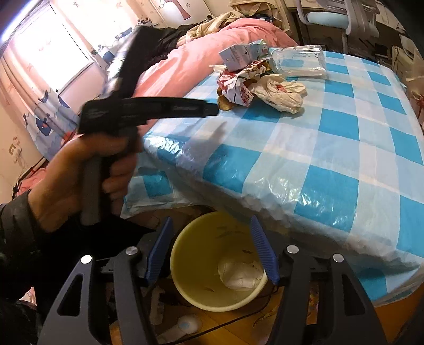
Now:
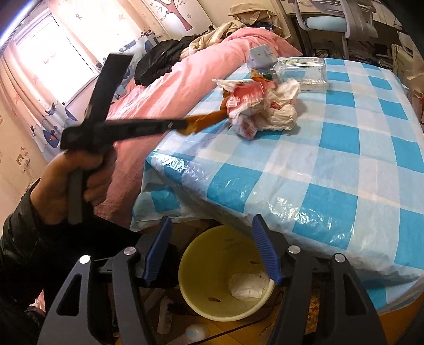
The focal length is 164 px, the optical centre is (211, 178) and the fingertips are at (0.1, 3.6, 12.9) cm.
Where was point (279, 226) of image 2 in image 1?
[280, 206]
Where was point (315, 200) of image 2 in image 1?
[316, 181]
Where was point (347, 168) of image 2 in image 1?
[347, 152]
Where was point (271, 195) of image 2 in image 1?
[271, 175]
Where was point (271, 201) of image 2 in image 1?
[271, 181]
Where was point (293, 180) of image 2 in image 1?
[293, 160]
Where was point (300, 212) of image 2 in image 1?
[301, 193]
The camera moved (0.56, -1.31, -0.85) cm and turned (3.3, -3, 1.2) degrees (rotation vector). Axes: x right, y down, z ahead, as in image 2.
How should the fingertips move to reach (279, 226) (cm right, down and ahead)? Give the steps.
Match in image 1: (280, 206)
Lens distortion: too large to triangulate
Depth by eye: about 13.8 cm
Right of the camera: about 6.3 cm
Down from the camera: about 4.4 cm
Offset = (right, down, depth) - fingertips = (6.3, 4.4, 13.8) - (0.1, 3.6, 12.9) = (6.2, 0.8, 0.9) cm
Between the fingers? no
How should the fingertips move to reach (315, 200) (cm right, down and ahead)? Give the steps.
Match in image 1: (316, 181)
Lens distortion: significant, but it mostly cancels in the depth
With the camera's turn undone = (316, 181) rotated by (-3.3, 3, -1.2) degrees = (329, 188)
Disparity in x = 329 - 315 = 14 px
Pixels from centre = 329 - 211 = 118 px
Depth = (focal length * move right - pixels from centre * move ahead) / disparity = (164 * 0.56 - 118 * (-0.85)) / 14 = (91.84 - (-100.3)) / 14 = 192.14 / 14 = 13.7 cm
Right of the camera: about 10.2 cm
Down from the camera: about 2.2 cm
Offset = (right, down, depth) - fingertips = (10.2, 2.2, 13.7) - (0.1, 3.6, 12.9) = (10.1, -1.4, 0.8) cm
Between the fingers? no
